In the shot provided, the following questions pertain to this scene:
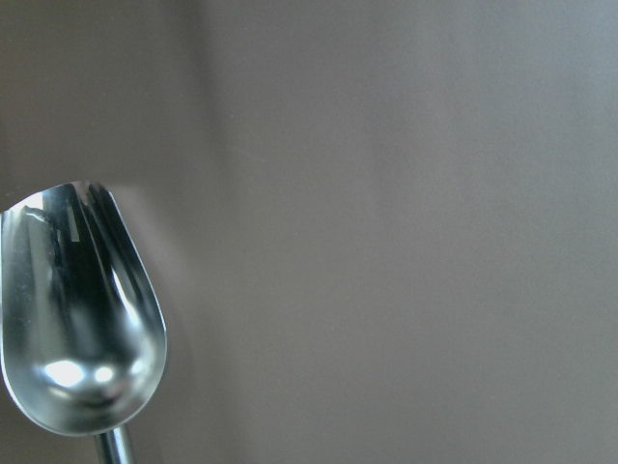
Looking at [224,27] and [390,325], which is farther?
[390,325]

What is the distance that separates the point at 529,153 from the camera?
28.9 centimetres

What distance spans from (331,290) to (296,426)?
0.321 feet

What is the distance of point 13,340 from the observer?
0.256 m

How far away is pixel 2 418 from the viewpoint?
11.44 inches

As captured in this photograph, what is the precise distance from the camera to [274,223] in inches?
11.32

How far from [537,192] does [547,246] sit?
3.7cm

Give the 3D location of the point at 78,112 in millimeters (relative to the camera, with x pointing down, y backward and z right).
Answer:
(-73, -274, -142)

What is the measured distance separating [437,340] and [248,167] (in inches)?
6.72

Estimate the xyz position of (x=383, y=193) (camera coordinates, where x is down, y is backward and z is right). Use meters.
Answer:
(-0.024, -0.288, 0.048)

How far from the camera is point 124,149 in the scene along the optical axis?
27.8cm

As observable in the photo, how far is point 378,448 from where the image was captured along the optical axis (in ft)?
1.015

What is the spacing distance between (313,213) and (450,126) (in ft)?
0.339

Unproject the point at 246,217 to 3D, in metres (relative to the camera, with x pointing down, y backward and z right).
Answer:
(-0.009, -0.286, -0.041)

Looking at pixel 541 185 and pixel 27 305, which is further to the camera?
pixel 541 185

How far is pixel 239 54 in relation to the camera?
0.899 feet

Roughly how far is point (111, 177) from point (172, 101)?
0.201 ft

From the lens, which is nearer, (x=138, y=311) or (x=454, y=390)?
(x=138, y=311)

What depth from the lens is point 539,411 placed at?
312 millimetres

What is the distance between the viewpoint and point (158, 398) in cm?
29.8

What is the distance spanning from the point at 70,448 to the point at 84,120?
213 mm
